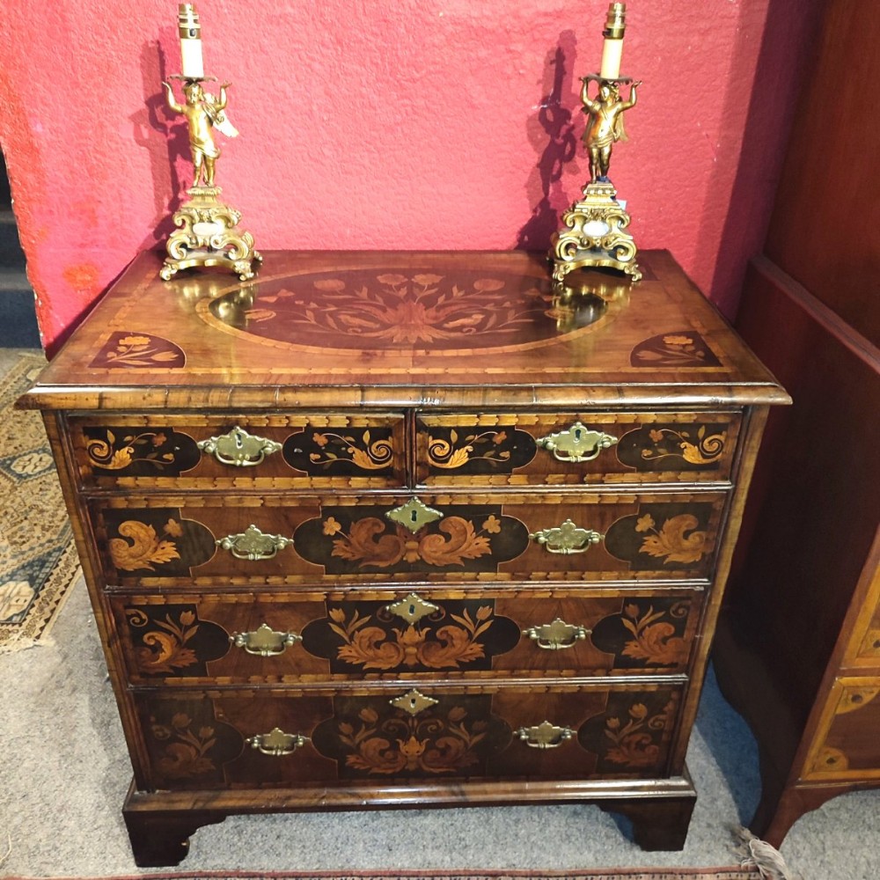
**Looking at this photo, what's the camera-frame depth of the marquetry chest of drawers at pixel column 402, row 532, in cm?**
About 174.3 cm from the camera.

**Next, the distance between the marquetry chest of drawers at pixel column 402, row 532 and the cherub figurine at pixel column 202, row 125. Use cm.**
About 69.7 cm.

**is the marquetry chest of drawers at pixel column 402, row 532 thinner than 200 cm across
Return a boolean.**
true

